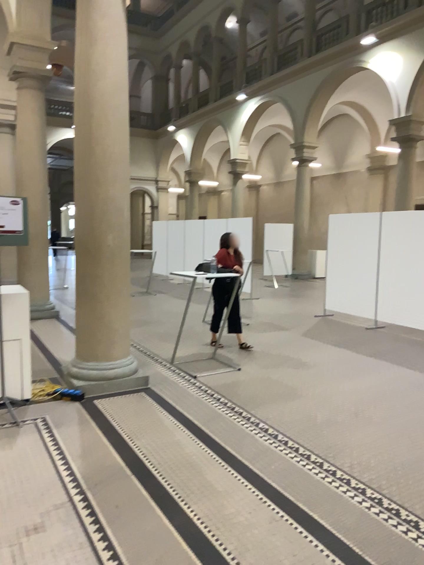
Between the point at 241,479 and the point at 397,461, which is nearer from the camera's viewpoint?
the point at 241,479

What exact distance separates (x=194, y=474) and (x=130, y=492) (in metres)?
0.43

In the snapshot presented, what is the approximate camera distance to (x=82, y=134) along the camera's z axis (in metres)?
4.42

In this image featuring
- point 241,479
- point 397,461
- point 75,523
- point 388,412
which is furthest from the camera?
point 388,412

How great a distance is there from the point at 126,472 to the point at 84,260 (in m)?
2.16

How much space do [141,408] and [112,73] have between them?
120 inches

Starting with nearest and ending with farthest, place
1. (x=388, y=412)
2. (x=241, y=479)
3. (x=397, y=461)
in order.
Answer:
(x=241, y=479)
(x=397, y=461)
(x=388, y=412)

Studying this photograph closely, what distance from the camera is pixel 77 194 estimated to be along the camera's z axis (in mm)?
4461

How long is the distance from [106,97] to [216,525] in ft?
12.0

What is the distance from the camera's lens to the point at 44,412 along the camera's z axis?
397 centimetres

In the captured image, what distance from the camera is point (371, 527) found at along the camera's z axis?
8.17 feet

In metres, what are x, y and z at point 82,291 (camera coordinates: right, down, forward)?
(-1.25, 0.15, 4.57)

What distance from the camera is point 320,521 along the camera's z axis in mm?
2539

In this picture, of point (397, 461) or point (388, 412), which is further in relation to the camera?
point (388, 412)

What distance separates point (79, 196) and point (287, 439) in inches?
112

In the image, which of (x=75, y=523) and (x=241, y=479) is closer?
(x=75, y=523)

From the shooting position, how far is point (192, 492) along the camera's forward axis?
281cm

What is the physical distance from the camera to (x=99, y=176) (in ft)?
14.5

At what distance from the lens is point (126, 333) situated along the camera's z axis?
15.4ft

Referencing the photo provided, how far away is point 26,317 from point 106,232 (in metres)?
1.06

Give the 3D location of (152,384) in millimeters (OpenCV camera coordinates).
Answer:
(-589, 1081, 4727)

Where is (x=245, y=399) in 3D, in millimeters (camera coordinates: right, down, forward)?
(317, 1150, 4398)

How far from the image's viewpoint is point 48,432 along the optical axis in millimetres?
3586
